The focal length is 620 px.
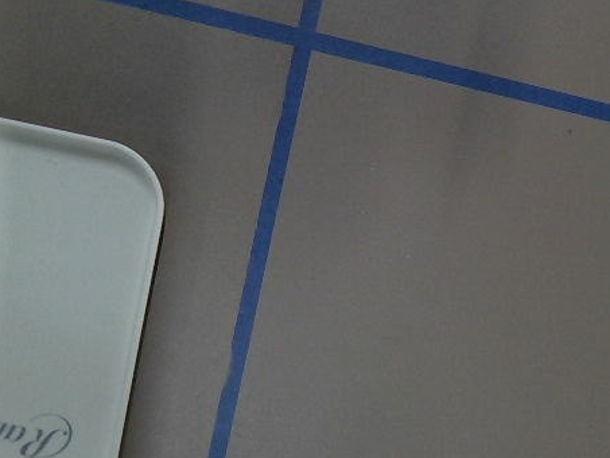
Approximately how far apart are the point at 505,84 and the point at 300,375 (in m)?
0.208

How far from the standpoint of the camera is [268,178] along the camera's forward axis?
14.04 inches

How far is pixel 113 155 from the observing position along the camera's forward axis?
34.7 cm

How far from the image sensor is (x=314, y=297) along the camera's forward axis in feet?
1.191

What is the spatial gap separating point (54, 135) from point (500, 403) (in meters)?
0.302

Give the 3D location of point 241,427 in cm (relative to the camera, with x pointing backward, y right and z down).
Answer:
(-36.5, -3.7, 11.8)

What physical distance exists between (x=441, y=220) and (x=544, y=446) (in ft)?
0.517

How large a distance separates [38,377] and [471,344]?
25.3 cm

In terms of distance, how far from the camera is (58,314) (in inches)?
13.85

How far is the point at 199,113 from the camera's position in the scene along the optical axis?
352mm

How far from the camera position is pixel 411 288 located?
366 mm

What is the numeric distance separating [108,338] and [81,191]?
8.4 centimetres

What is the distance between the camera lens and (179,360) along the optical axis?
36.0 centimetres

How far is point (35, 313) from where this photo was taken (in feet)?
1.151

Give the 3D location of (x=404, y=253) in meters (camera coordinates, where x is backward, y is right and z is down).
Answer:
(-0.364, 0.059, 0.015)

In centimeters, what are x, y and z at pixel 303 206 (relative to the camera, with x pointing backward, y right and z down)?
(-35.9, -0.1, -1.3)

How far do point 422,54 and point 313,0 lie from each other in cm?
6.8

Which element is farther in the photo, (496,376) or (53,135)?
(496,376)

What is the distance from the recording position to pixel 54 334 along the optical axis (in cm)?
35.2
